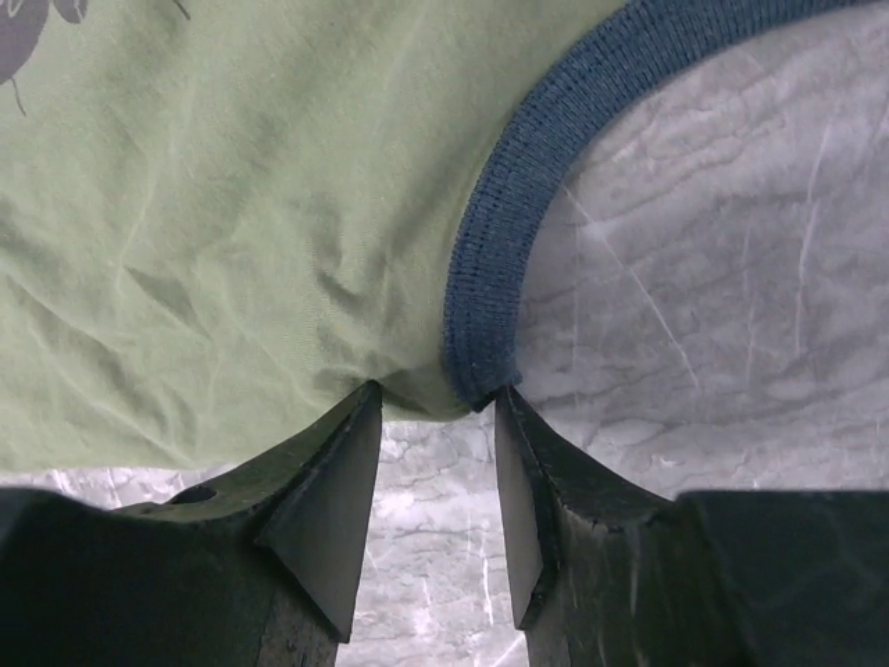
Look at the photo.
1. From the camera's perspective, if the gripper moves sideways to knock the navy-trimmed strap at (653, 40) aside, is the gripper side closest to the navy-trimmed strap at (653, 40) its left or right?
right
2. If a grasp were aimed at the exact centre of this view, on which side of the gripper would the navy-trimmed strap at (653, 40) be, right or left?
right
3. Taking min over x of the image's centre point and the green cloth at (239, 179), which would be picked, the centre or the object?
the object
